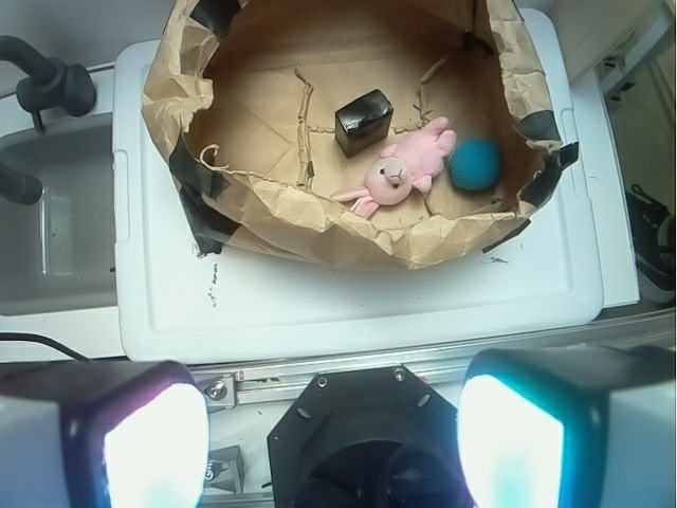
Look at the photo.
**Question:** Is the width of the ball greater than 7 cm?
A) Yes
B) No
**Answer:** B

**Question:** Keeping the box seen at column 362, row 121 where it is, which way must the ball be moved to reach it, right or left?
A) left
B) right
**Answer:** A

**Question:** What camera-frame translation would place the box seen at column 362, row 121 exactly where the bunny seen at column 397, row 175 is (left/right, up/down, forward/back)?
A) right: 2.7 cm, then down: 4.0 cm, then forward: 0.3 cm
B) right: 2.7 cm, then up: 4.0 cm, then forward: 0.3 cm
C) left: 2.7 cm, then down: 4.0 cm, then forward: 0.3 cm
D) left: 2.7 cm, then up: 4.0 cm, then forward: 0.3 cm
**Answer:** A

